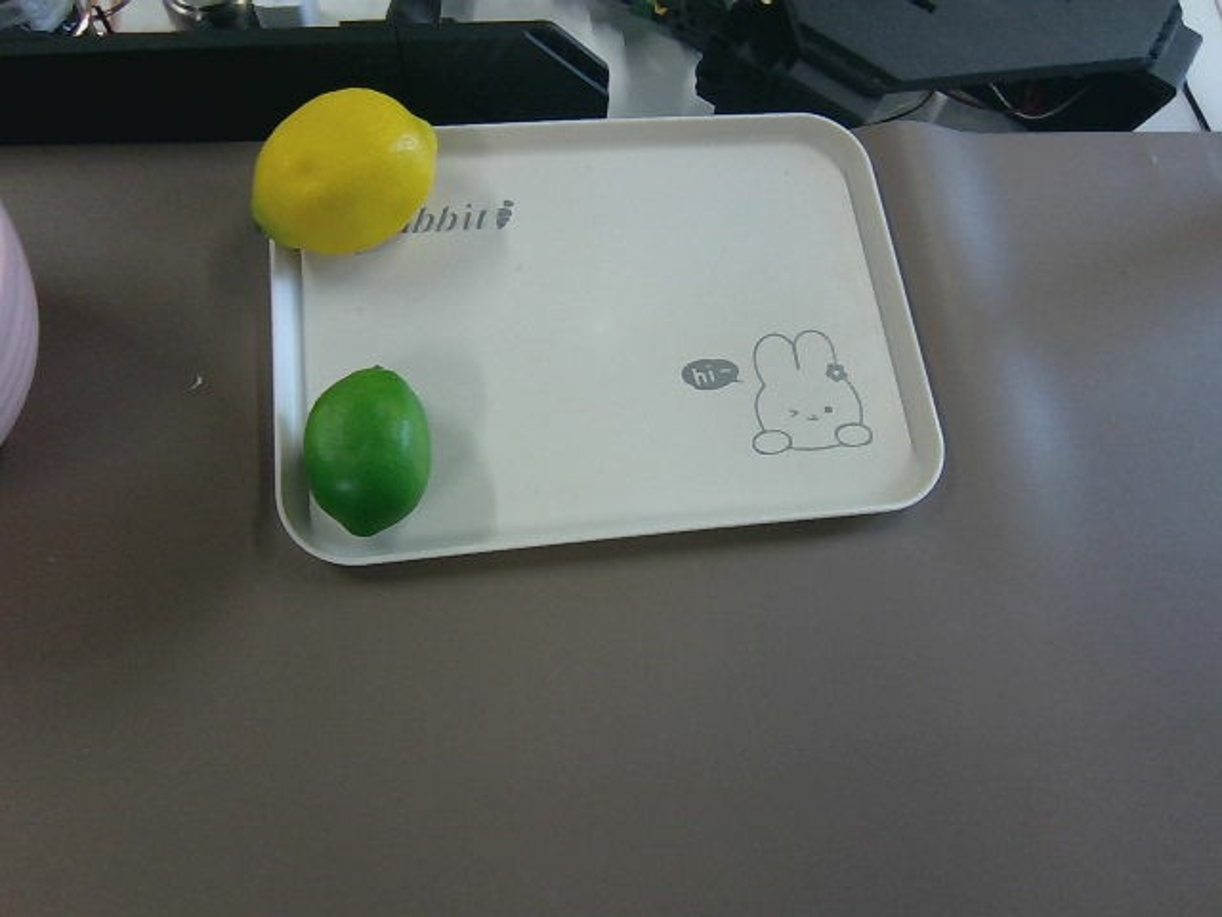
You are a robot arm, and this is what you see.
Of the two, the lemon near x=346, y=170 and the pink bowl, which one is farther back? Return JSON.
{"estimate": "lemon"}
What's the grasp width for the lemon near x=346, y=170 (centimetres)? Return JSON.
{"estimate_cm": 7.6}
Measure the straight-line distance from the lemon near x=346, y=170 to the pink bowl near x=20, y=306. (Unit: centimetres) Return JSON.
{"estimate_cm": 13.8}
